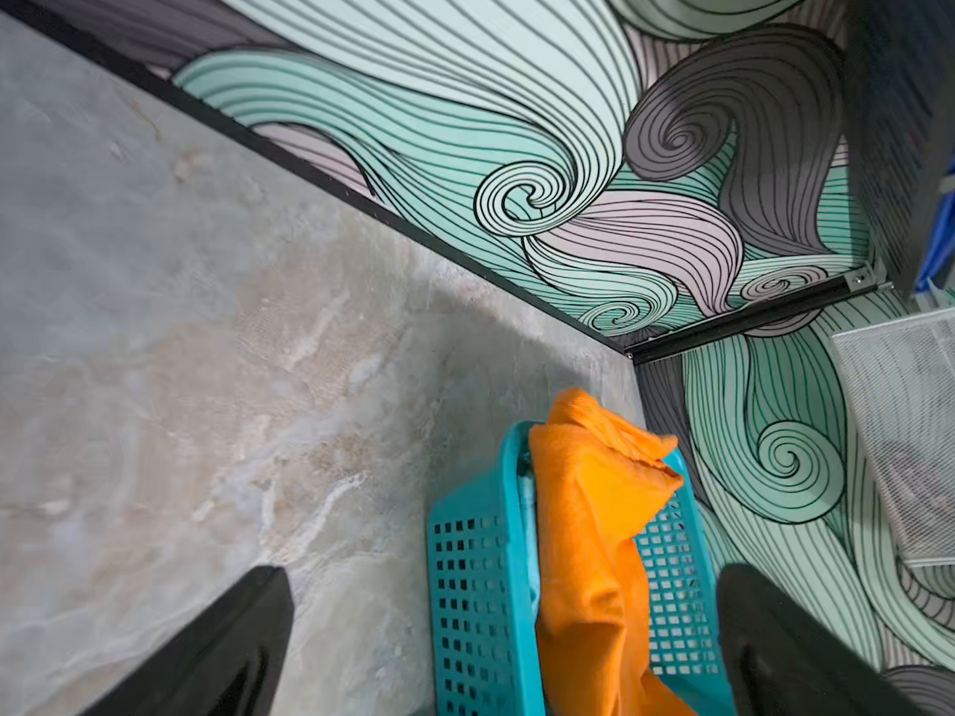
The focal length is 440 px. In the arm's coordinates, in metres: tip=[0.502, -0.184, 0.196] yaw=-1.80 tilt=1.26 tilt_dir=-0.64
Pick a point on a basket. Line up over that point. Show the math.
Basket: pixel (477, 551)
Where the gripper would land: (164, 614)
Offset right in the picture ≈ 0.134 m
Offset up in the picture ≈ 0.034 m
Picture right, in the arm's axes = (cos(yaw), sin(yaw)) = (cos(-1.80), sin(-1.80)) = (-0.227, -0.974)
Picture up, in the arm's axes = (-sin(yaw), cos(yaw)) = (0.974, -0.227)
Move = offset right × picture right + offset up × picture up = 0.134 × (-0.227, -0.974) + 0.034 × (0.974, -0.227) = (0.003, -0.138) m
Target = tip + move = (0.502, -0.184) + (0.003, -0.138) = (0.505, -0.322) m
Distance to move = √(0.003² + (-0.138)²) = 0.138 m
Lined up before moving (within 0.02 m)? 0.138 ≥ 0.02, so no
